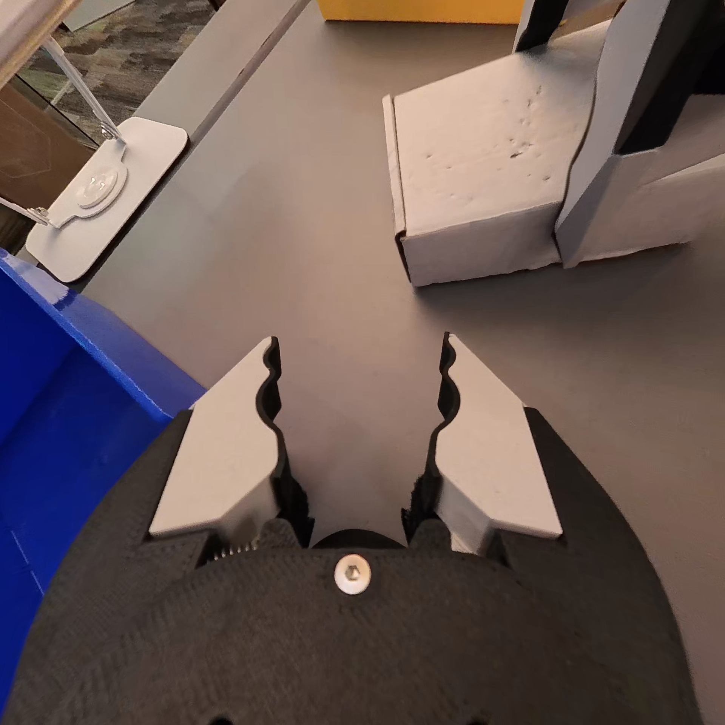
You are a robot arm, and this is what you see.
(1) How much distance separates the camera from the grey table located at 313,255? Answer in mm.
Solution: 248 millimetres.
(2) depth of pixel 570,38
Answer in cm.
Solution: 16.1 centimetres.
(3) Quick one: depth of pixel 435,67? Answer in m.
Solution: 0.272 metres.
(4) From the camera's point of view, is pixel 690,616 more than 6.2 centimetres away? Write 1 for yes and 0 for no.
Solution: 1
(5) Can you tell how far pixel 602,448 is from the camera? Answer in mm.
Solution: 153 millimetres.
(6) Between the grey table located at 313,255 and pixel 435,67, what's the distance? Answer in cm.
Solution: 20.7 centimetres.
